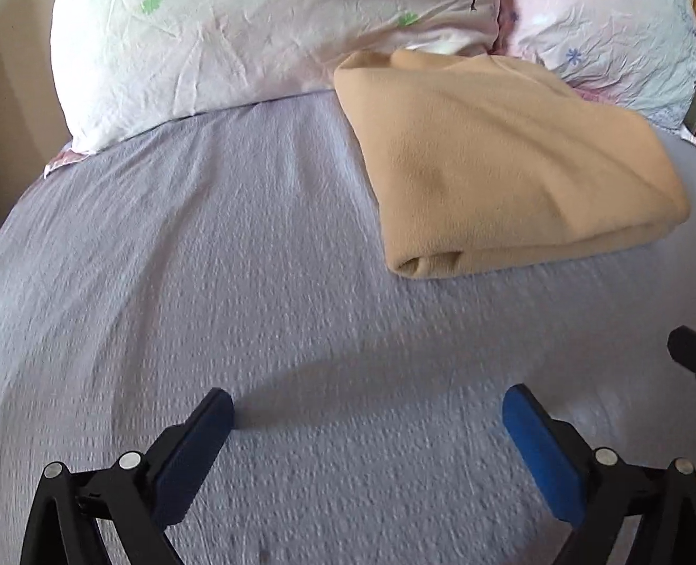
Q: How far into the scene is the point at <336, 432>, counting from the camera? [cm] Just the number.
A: 10.8
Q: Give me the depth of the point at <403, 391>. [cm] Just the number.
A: 11.6
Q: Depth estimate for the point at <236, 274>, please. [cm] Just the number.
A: 15.6
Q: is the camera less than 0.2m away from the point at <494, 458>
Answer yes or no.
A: Yes
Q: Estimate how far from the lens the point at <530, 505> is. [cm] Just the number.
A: 8.3
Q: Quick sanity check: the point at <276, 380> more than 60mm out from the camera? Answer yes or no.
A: Yes
